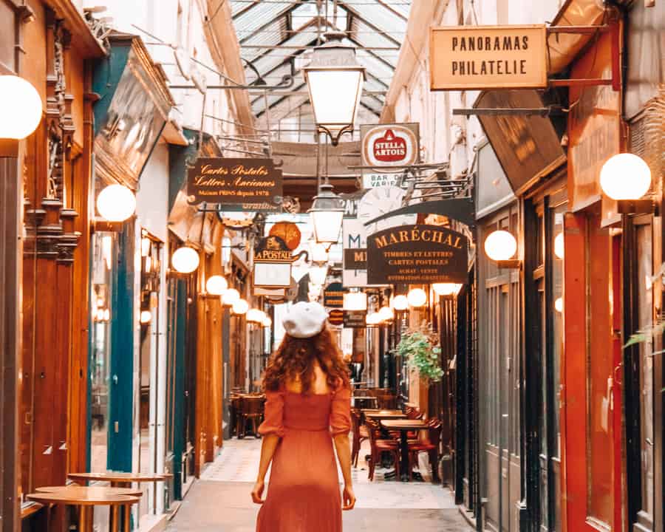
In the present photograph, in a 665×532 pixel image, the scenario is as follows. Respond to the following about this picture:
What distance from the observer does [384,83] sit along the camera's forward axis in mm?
32312

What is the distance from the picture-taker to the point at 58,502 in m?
6.66

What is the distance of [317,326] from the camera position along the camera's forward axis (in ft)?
22.2

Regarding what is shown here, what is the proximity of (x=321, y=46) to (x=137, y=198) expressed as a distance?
13.8ft

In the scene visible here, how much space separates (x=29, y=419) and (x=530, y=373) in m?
5.21

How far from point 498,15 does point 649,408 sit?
22.5ft

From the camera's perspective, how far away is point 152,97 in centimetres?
1074

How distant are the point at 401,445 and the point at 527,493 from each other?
700 cm

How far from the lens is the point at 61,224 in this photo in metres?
7.54

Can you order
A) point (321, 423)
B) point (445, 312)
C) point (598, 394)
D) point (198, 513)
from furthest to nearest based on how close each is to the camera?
point (445, 312) > point (198, 513) > point (598, 394) > point (321, 423)

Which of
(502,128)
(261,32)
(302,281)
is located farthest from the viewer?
(302,281)

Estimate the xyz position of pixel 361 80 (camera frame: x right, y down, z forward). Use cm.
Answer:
(21, -135, 835)

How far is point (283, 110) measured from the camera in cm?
3781

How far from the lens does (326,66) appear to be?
823 centimetres

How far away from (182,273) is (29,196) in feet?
22.8

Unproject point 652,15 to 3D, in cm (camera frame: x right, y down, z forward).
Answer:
(178, -140, 639)

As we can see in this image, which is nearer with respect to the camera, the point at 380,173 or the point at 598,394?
the point at 598,394

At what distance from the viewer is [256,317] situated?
31375mm

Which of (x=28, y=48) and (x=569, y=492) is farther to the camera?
(x=569, y=492)

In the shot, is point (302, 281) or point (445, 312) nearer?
point (445, 312)

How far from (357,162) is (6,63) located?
2566 cm

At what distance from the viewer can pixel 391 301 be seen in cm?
2644

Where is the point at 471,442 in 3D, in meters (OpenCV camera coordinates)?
(1.72, 2.18, 14.12)
